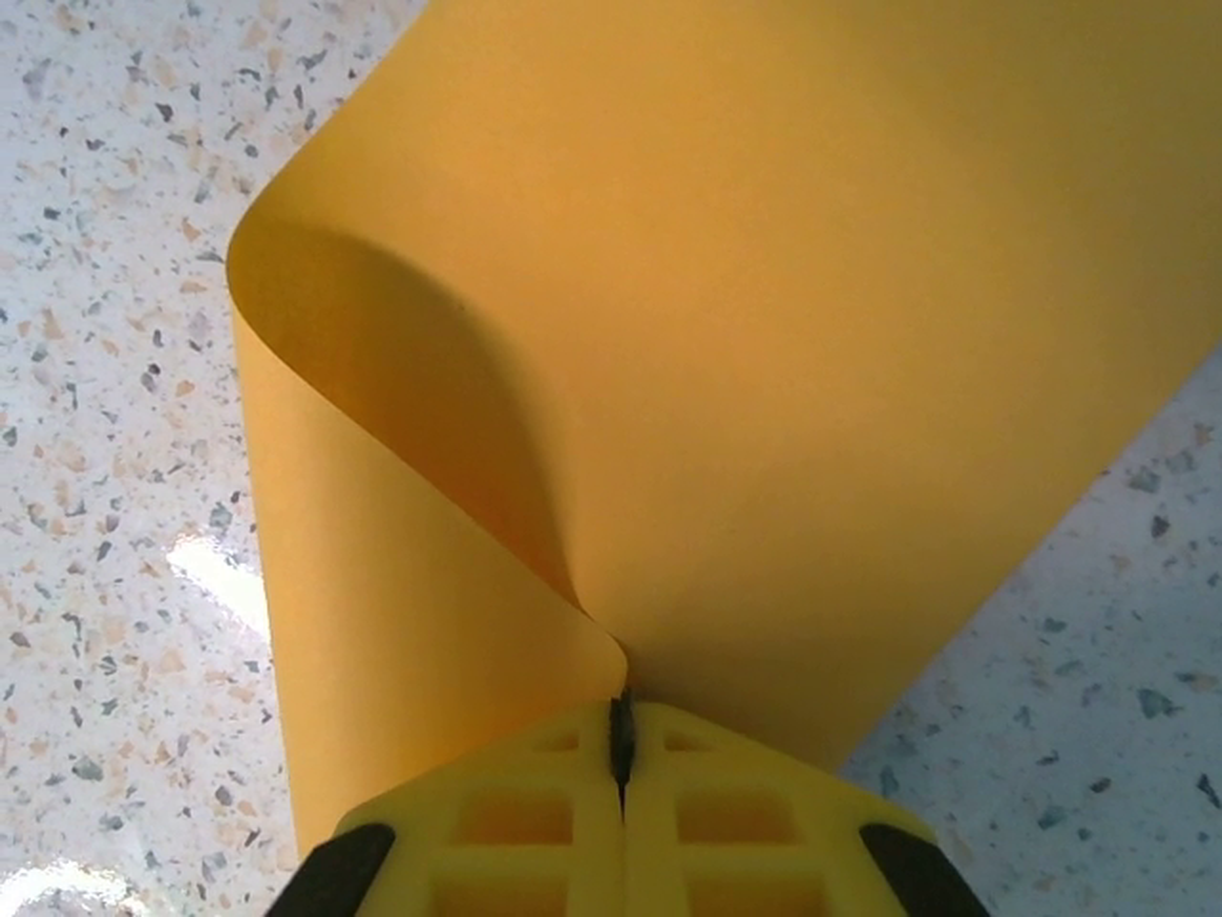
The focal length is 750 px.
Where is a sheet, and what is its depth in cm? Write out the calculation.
Pixel: (766, 327)
Edges: (247, 426), (1138, 426)
Apparent span = 1138 - 247 = 891 px
Actual span ≈ 11.0 cm
Distance = focal length · actual span / apparent span = 750 · 11.0 / 891 = 9.3 cm
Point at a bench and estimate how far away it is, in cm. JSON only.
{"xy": [98, 287], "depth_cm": 10.1}
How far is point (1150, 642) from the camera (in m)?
0.09
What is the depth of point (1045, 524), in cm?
8.8
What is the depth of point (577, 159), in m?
0.09
